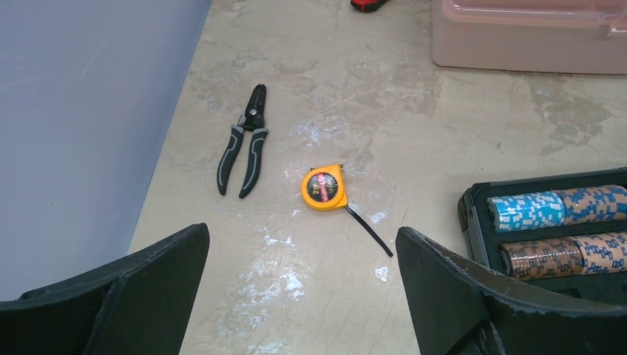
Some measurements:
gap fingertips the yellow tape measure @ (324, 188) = 26 centimetres.
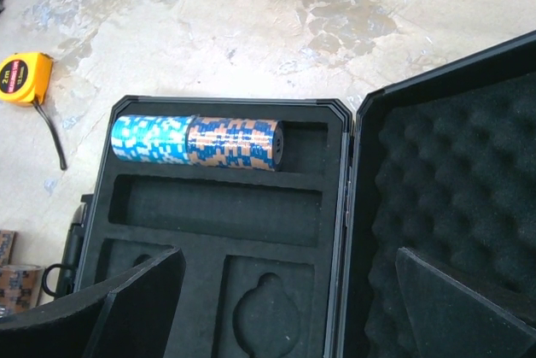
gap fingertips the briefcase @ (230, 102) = 18 centimetres.
